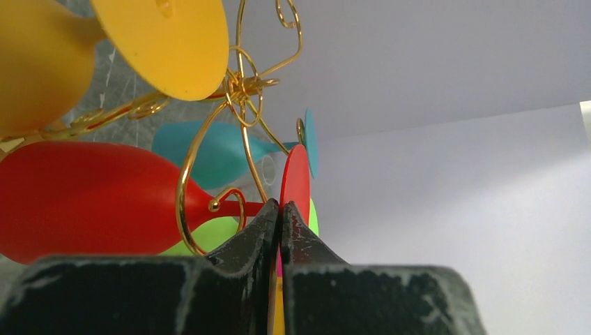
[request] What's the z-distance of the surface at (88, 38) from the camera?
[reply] around 143 mm
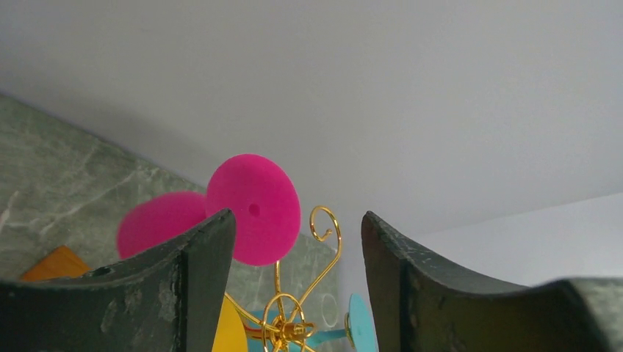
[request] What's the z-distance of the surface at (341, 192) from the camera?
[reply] around 705 mm
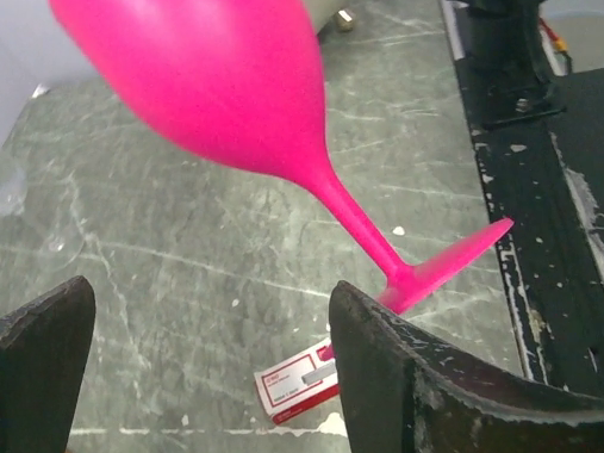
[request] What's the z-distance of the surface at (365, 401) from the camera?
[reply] around 113 mm
